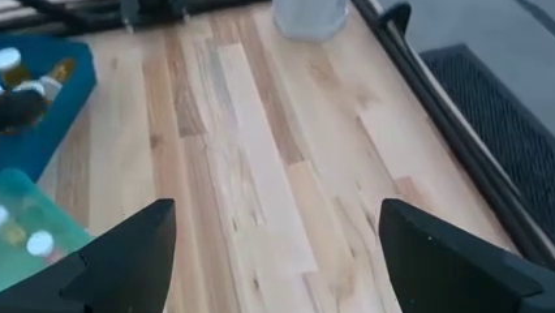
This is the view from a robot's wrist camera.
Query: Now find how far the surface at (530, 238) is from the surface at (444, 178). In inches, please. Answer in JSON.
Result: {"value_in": 4.5}
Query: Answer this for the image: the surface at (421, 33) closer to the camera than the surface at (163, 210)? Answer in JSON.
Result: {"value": false}
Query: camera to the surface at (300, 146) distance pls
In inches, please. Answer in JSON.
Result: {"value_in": 23.8}
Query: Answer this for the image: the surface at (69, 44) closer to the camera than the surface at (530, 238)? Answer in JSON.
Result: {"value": false}
